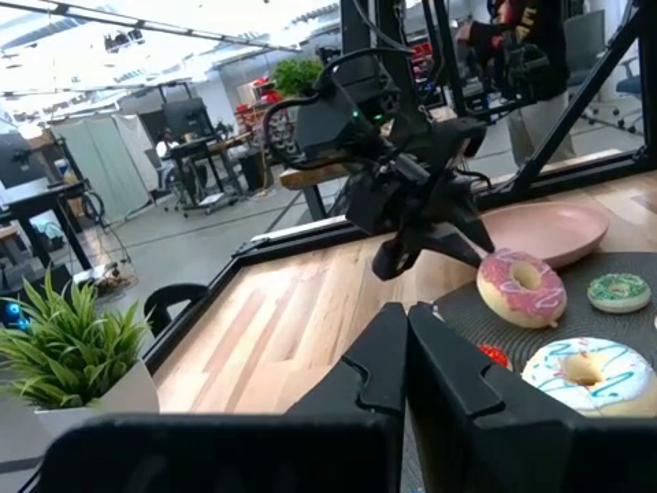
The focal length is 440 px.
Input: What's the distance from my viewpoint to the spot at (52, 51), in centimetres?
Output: about 442.3 cm
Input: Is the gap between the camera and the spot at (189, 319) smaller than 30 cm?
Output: no
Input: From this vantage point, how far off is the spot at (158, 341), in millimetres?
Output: about 623 mm
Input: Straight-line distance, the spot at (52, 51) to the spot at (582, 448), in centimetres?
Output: about 543.0 cm
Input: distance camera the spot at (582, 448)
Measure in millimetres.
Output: about 33 mm
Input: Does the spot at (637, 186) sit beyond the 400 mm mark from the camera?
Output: yes
